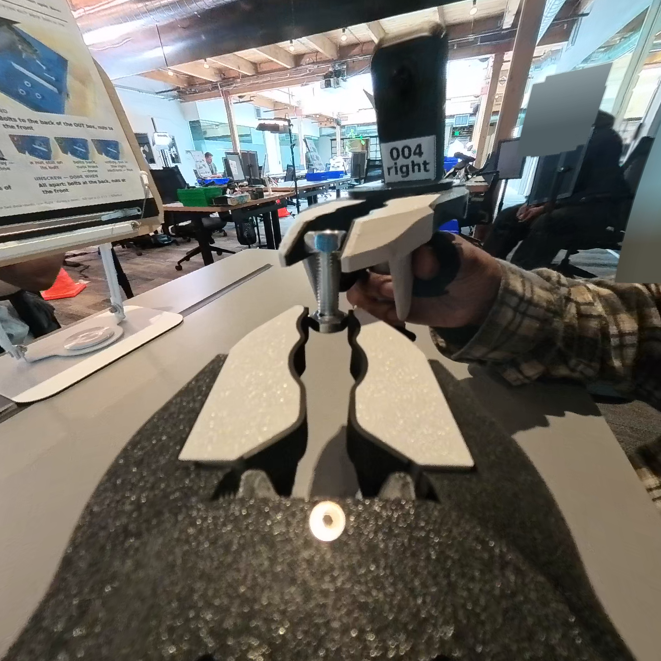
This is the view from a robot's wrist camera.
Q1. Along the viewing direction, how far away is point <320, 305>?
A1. I'd say 5 inches.

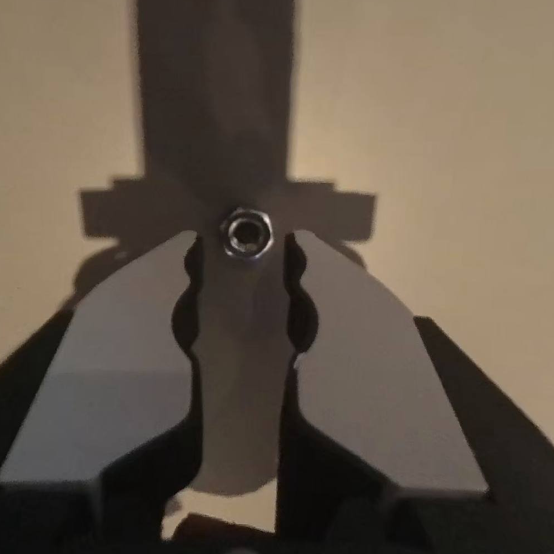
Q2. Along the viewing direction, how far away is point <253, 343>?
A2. I'd say 7 inches.

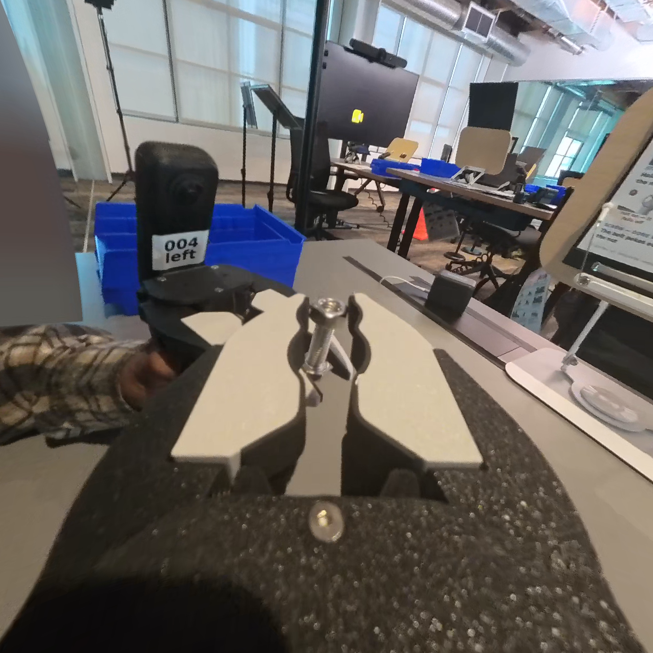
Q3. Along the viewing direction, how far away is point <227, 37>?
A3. I'd say 149 inches.

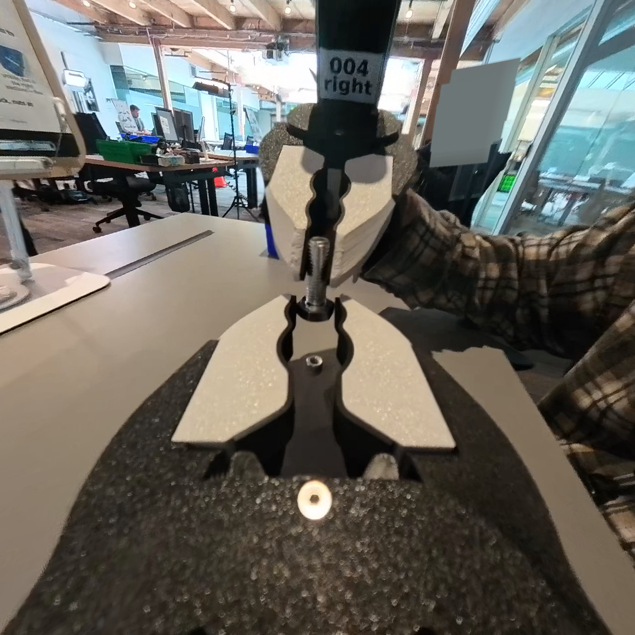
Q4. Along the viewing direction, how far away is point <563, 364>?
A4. I'd say 14 inches.

